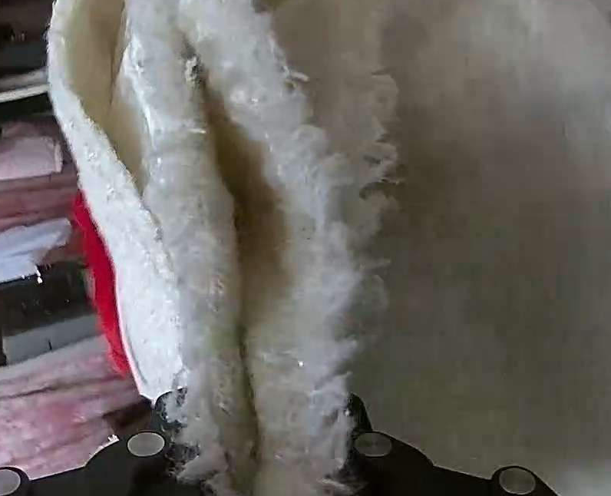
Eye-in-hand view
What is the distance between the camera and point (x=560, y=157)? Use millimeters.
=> Its depth is about 126 millimeters.
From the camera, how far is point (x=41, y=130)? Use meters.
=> It's 1.530 meters away.
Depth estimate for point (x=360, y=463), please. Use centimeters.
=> That's 8.1 centimeters.
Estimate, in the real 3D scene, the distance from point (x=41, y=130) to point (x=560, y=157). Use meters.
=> Close to 1.820 meters.
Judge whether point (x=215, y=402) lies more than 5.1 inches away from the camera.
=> Nope.
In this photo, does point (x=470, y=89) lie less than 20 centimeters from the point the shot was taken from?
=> Yep.
